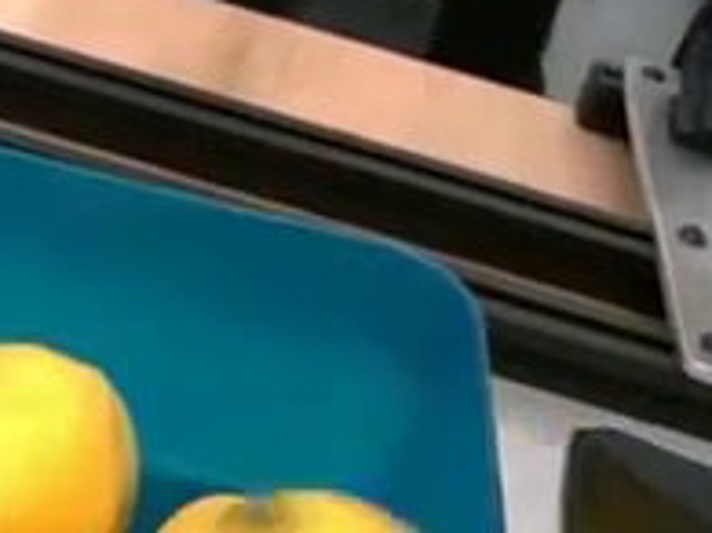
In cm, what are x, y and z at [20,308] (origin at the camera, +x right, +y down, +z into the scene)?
(-6.7, 0.8, 22.8)

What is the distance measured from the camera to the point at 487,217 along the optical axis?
35.5 cm

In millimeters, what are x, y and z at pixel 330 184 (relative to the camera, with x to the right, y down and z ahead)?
(-9, -24, 350)

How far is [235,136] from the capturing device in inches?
13.60

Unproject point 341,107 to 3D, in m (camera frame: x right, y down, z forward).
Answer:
(-0.007, -0.054, 0.413)

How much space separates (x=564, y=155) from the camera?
1.381 feet

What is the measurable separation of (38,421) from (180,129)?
16.8 cm

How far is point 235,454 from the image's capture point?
245 mm

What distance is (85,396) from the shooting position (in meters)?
0.20

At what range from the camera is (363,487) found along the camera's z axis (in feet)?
0.79

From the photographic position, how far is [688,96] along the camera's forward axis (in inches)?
16.82

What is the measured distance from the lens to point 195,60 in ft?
1.35

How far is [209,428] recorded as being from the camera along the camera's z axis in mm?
243
